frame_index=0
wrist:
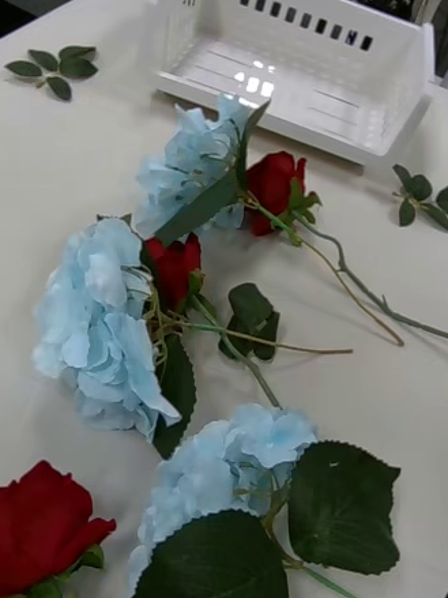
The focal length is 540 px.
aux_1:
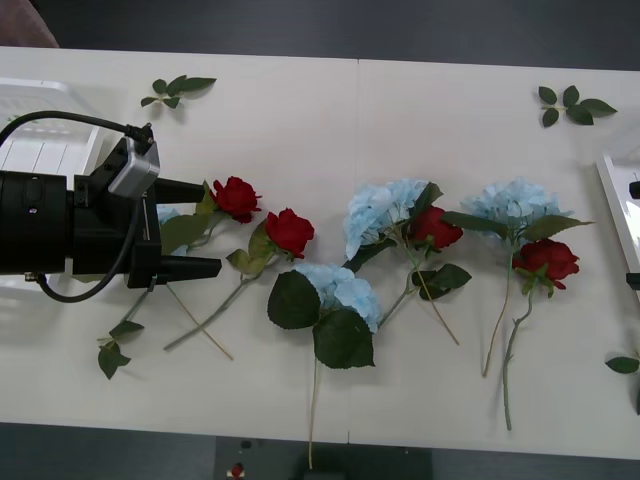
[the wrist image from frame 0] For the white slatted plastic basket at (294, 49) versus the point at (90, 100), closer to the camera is the point at (90, 100).
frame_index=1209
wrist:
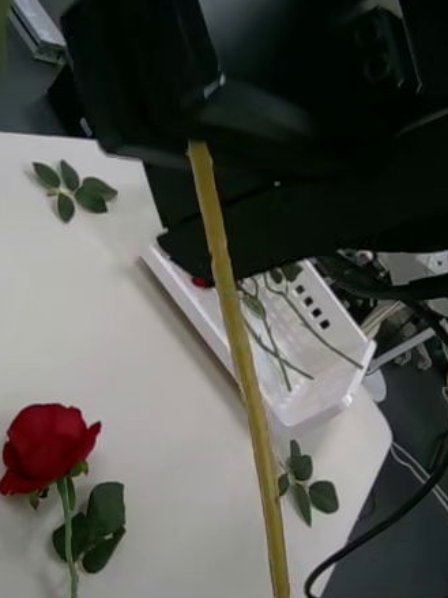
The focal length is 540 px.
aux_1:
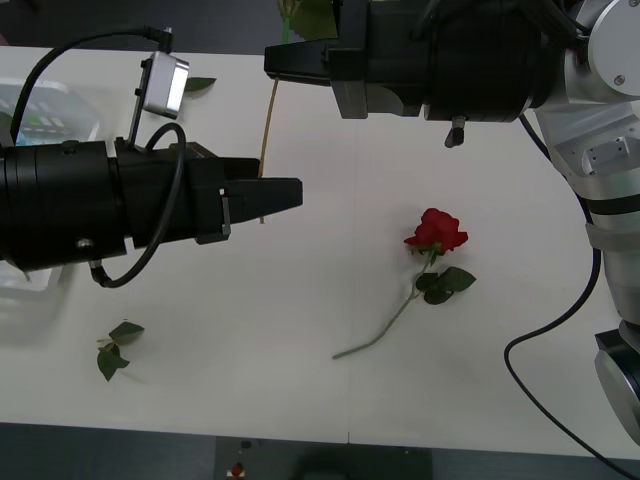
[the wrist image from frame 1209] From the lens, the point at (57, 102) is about 240cm away.
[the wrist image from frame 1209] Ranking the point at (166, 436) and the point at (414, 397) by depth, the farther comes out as the point at (414, 397).
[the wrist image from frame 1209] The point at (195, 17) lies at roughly 8cm from the camera.
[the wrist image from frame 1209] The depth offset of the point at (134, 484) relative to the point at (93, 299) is -12cm.
